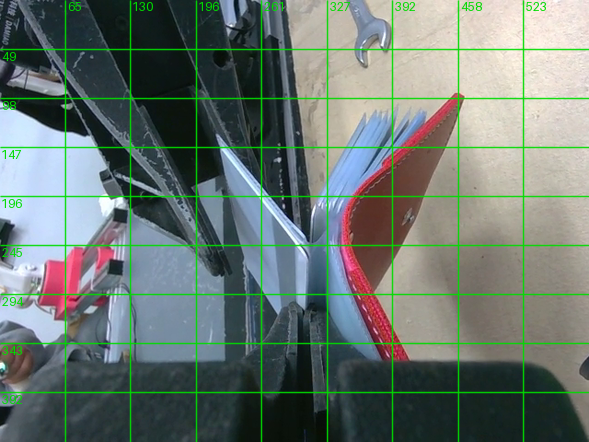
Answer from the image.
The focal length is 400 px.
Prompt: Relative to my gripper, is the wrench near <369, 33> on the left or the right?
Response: Right

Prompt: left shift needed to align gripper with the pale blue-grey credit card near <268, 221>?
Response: Yes

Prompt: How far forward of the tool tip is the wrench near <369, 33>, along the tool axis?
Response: Around 260 millimeters

